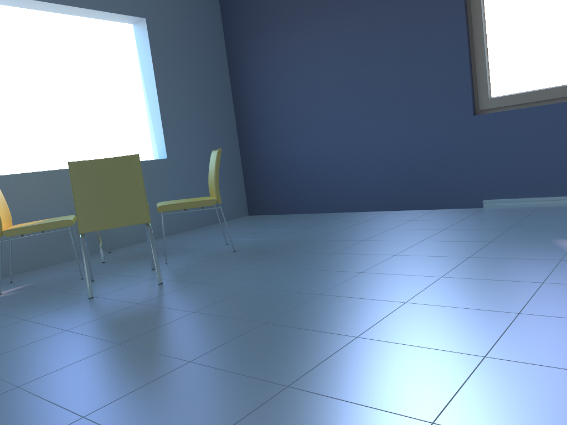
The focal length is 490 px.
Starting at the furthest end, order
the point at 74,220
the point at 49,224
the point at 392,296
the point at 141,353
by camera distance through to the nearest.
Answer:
the point at 74,220 > the point at 49,224 > the point at 392,296 > the point at 141,353

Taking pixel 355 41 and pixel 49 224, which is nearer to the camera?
pixel 49 224

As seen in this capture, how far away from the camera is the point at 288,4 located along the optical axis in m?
4.61

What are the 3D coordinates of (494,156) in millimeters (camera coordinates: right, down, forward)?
(1584, -418, 3692)

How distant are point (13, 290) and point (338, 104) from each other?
9.76 ft

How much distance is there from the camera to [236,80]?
5.17 meters

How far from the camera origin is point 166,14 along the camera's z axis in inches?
181

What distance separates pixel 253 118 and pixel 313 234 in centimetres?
198

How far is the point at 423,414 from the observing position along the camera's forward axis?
3.48ft

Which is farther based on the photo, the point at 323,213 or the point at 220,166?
the point at 220,166

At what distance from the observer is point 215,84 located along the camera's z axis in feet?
16.6

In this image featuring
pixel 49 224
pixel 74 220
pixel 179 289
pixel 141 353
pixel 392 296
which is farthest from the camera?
pixel 74 220

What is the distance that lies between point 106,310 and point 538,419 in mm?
1814

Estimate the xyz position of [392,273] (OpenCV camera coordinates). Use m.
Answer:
(0.50, 0.28, 2.24)

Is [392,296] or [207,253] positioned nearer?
[392,296]

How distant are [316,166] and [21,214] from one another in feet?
8.35

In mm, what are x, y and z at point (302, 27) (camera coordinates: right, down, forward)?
(172, -1714, 4556)

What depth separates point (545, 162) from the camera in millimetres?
3482

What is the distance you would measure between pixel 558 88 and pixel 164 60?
10.8ft

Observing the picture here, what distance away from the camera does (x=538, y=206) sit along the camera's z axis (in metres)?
3.55

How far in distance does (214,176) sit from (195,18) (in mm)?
2383

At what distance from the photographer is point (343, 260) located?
2630 mm

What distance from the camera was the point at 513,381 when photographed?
1149 millimetres
